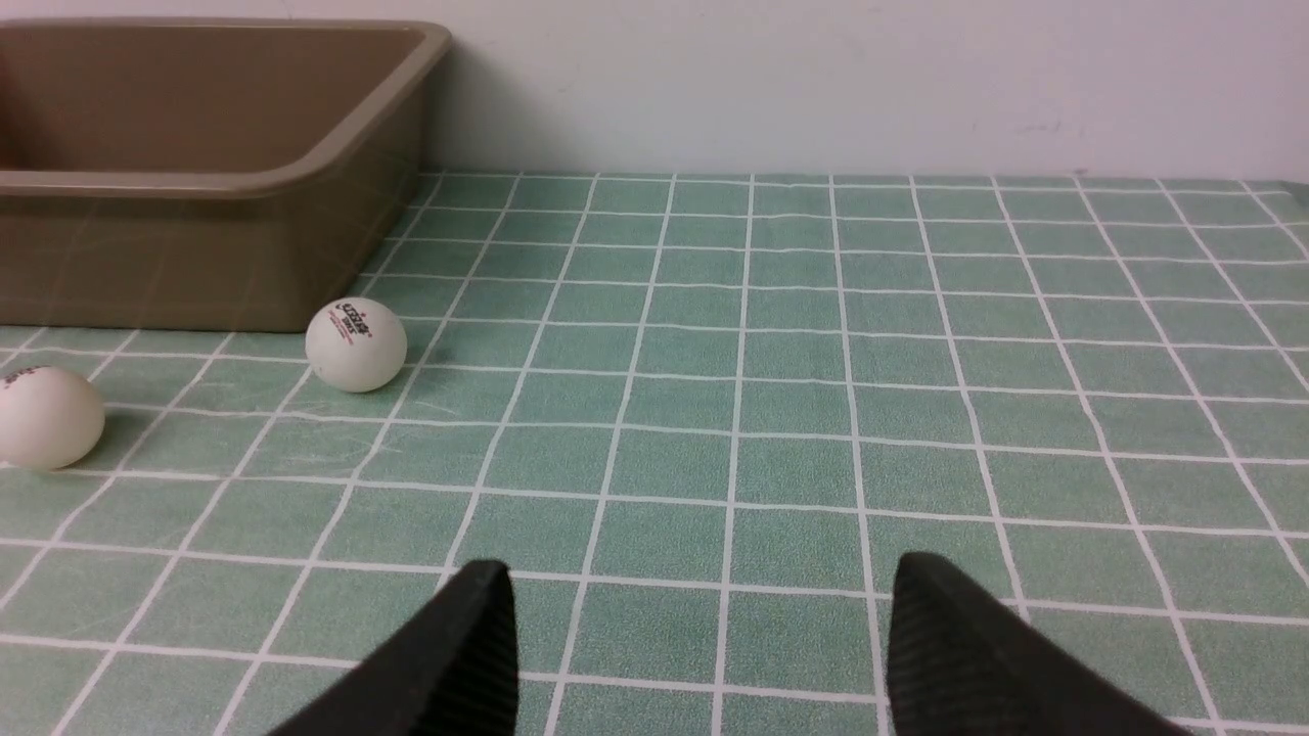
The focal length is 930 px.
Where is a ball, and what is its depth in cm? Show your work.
Pixel: (355, 345)
Endpoints: (356, 297), (356, 393)
Apparent size = 393 - 297 = 96 px
True size: about 3.9 cm
Depth = focal length * true size / apparent size = 930 * 3.9 / 96 = 37.8 cm
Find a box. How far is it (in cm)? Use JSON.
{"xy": [205, 185], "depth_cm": 36.1}
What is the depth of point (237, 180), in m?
0.363
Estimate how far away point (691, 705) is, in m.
0.276
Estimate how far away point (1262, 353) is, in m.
0.418
